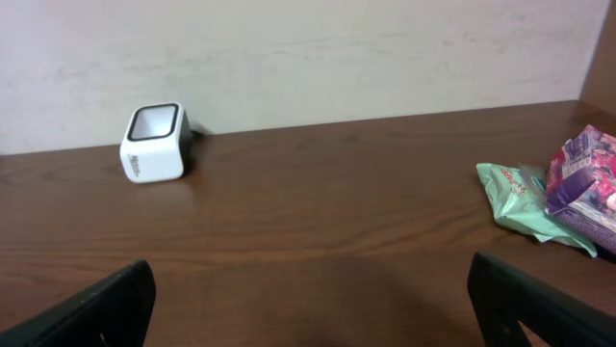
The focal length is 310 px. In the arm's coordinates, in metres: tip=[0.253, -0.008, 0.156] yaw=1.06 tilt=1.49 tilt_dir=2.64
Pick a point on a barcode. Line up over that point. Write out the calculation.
Barcode: at (570, 169)
Where the gripper would land: below the picture
Offset right in the picture ≈ 0.251 m
Offset up in the picture ≈ 0.203 m
Picture right, in the arm's axes = (cos(yaw), sin(yaw)) = (cos(1.06), sin(1.06)) = (0.489, 0.872)
Picture up, in the arm's axes = (-sin(yaw), cos(yaw)) = (-0.872, 0.489)
Move = offset right × picture right + offset up × picture up = 0.251 × (0.489, 0.872) + 0.203 × (-0.872, 0.489) = (-0.054, 0.318) m
Target = tip + move = (0.253, -0.008) + (-0.054, 0.318) = (0.199, 0.310) m
Distance to move = √((-0.054)² + 0.318²) = 0.323 m
Lined up to begin with (within 0.02 m)? 0.323 ≥ 0.02, so no
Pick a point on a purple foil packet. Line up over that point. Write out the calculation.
Purple foil packet: at (580, 192)
Where the gripper would land: below the picture
Offset right in the picture ≈ 0.234 m
Offset up in the picture ≈ 0.167 m
Picture right, in the arm's axes = (cos(yaw), sin(yaw)) = (cos(1.06), sin(1.06)) = (0.489, 0.872)
Picture up, in the arm's axes = (-sin(yaw), cos(yaw)) = (-0.872, 0.489)
Move = offset right × picture right + offset up × picture up = 0.234 × (0.489, 0.872) + 0.167 × (-0.872, 0.489) = (-0.031, 0.286) m
Target = tip + move = (0.253, -0.008) + (-0.031, 0.286) = (0.222, 0.278) m
Distance to move = √((-0.031)² + 0.286²) = 0.288 m
Lined up to begin with (within 0.02 m)? 0.288 ≥ 0.02, so no
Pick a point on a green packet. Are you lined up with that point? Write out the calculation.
Green packet: at (514, 189)
Where the gripper would land: below the picture
Offset right in the picture ≈ 0.214 m
Offset up in the picture ≈ 0.221 m
Picture right, in the arm's axes = (cos(yaw), sin(yaw)) = (cos(1.06), sin(1.06)) = (0.489, 0.872)
Picture up, in the arm's axes = (-sin(yaw), cos(yaw)) = (-0.872, 0.489)
Move = offset right × picture right + offset up × picture up = 0.214 × (0.489, 0.872) + 0.221 × (-0.872, 0.489) = (-0.088, 0.295) m
Target = tip + move = (0.253, -0.008) + (-0.088, 0.295) = (0.165, 0.287) m
Distance to move = √((-0.088)² + 0.295²) = 0.308 m
Lined up (within 0.02 m)? 0.308 ≥ 0.02, so no
